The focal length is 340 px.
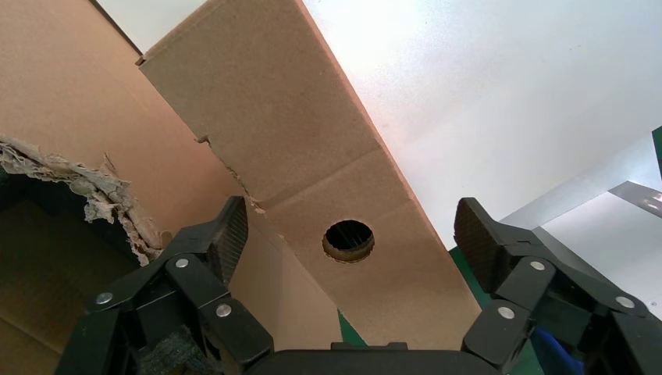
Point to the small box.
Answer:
[274, 117]

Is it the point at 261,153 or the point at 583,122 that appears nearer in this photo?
the point at 261,153

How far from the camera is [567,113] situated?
410 millimetres

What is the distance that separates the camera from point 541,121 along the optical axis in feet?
1.347

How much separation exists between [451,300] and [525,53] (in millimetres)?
327

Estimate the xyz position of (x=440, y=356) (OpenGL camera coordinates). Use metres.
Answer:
(0.023, -0.035, -0.072)

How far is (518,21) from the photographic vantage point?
0.346 m

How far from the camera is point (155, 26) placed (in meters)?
0.308

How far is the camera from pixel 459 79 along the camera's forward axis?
14.58 inches

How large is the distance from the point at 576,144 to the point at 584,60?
0.109m

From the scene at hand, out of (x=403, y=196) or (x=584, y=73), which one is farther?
(x=584, y=73)

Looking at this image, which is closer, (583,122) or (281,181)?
(281,181)

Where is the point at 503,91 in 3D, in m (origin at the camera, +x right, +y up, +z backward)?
(0.195, 0.114, -0.384)

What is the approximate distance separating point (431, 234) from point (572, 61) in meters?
0.366

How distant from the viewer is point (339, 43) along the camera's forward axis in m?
0.335

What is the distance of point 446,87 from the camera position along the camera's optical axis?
1.225 feet

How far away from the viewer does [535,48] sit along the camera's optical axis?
363 mm
